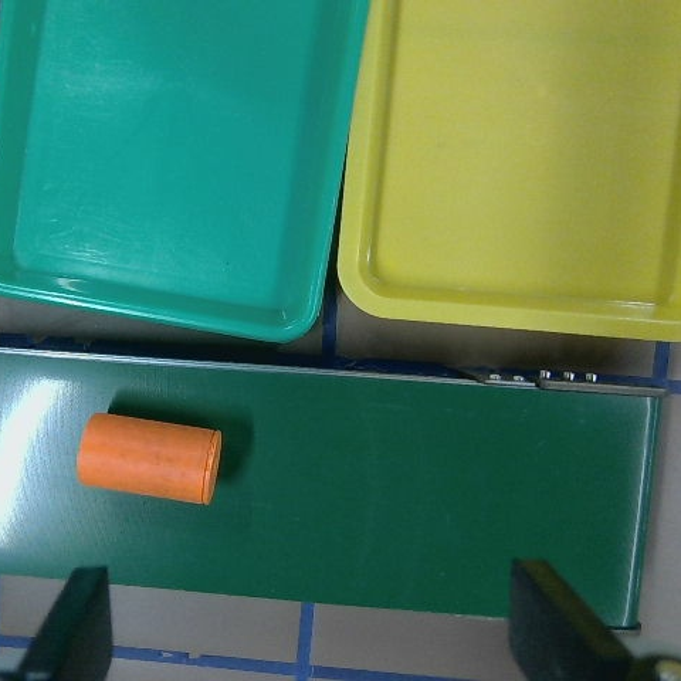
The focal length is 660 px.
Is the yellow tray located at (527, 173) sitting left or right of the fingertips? right
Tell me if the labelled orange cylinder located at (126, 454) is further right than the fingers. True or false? false
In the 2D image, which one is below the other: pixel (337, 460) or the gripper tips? the gripper tips
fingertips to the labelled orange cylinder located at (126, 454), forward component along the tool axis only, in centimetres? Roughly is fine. 24
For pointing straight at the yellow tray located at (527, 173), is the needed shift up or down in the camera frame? up
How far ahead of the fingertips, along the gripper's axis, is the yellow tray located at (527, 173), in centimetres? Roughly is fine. 32
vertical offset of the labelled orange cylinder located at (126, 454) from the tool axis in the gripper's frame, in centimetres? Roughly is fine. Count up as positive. -4
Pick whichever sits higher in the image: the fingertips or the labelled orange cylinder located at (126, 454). the labelled orange cylinder located at (126, 454)
